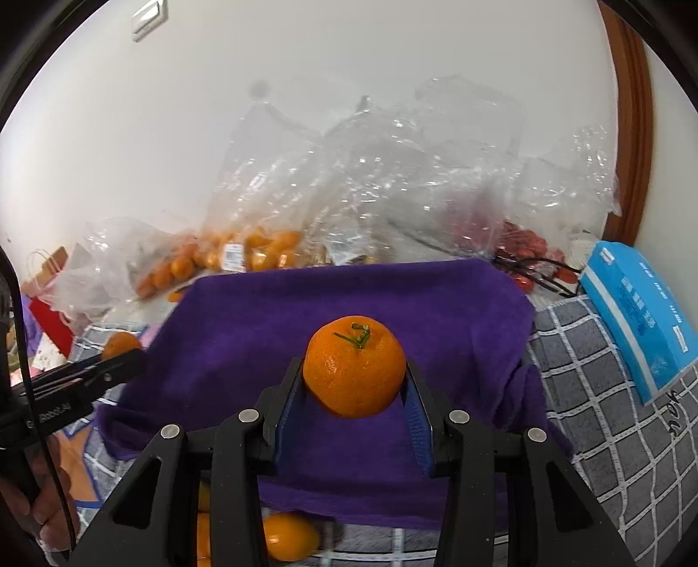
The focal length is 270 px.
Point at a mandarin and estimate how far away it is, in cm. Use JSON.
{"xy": [354, 359], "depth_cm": 9.6}
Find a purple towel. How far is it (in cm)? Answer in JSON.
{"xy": [459, 317], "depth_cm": 22.9}
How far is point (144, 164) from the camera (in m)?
0.345
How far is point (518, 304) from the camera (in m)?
0.194
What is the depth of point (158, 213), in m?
0.414
